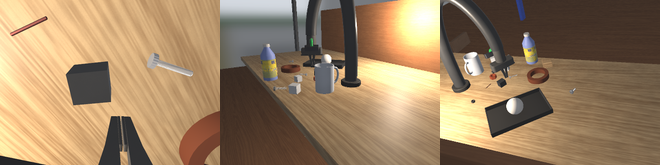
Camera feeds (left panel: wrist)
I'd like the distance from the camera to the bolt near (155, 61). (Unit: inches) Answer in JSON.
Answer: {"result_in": 5.0}
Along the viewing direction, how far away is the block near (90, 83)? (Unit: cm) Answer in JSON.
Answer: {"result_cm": 12.0}
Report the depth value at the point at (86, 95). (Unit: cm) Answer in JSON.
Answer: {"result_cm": 12.5}
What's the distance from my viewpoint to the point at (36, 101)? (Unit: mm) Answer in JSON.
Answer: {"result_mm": 161}
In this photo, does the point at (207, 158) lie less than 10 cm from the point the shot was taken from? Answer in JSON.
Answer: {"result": false}
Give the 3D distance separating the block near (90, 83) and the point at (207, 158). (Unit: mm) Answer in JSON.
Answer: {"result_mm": 193}
